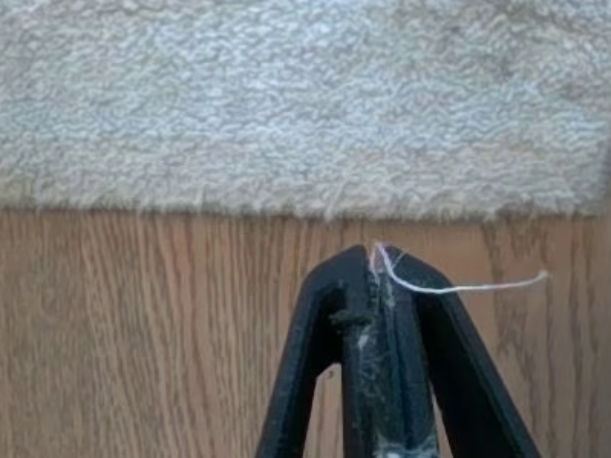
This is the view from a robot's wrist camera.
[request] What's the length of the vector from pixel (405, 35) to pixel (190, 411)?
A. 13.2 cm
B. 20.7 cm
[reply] B
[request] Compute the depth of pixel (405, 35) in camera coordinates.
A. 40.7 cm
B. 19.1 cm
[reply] A
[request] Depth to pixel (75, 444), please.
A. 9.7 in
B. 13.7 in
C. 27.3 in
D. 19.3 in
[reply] D
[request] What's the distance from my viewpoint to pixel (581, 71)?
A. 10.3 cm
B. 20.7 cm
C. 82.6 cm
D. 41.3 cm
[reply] D
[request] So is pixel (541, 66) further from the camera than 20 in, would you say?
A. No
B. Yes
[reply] A
